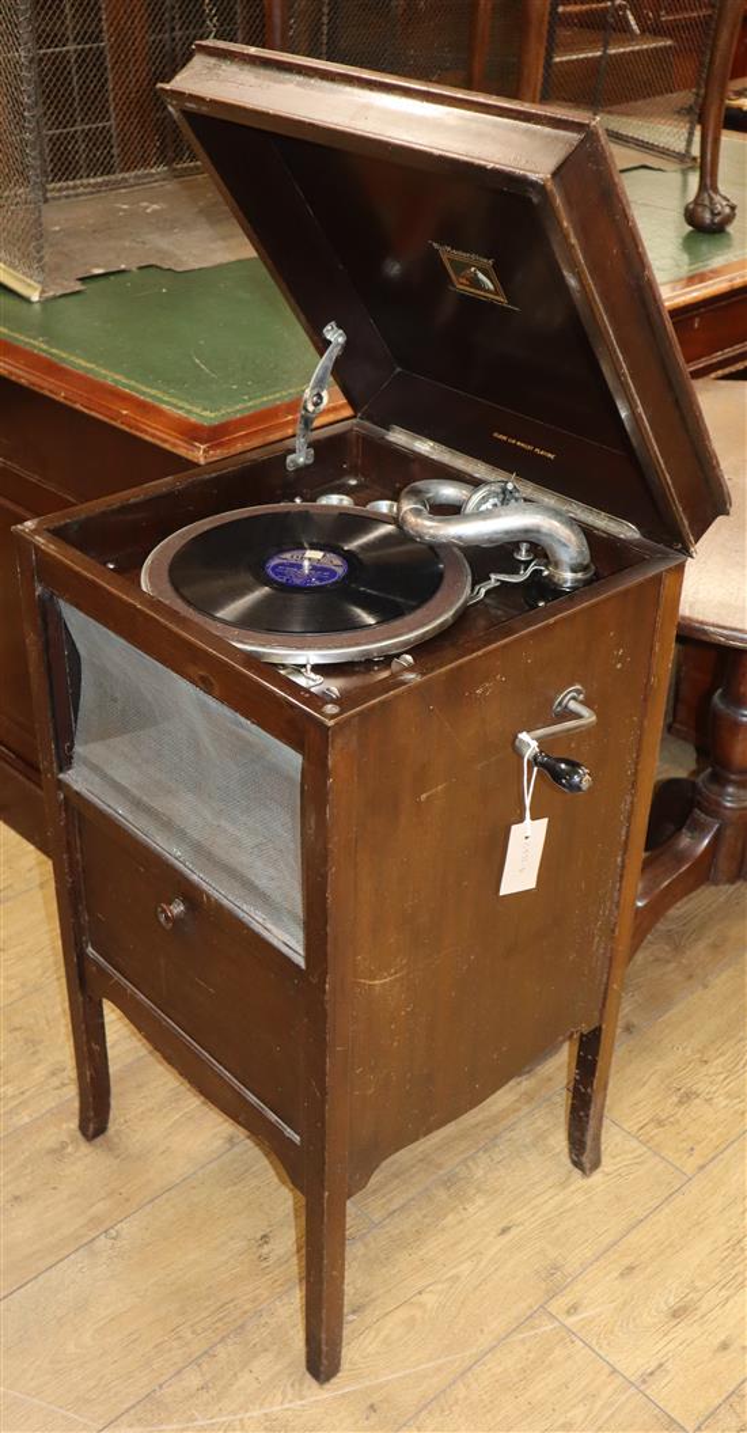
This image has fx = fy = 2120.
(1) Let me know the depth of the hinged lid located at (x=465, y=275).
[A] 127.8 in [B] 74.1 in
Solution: [B] 74.1 in
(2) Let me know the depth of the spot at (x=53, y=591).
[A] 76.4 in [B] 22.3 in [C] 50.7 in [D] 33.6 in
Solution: [A] 76.4 in
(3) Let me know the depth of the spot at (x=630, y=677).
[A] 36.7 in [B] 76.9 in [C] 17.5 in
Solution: [B] 76.9 in
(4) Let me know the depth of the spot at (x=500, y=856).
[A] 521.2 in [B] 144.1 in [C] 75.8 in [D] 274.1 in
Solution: [C] 75.8 in
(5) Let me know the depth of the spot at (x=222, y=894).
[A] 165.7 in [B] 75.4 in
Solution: [B] 75.4 in
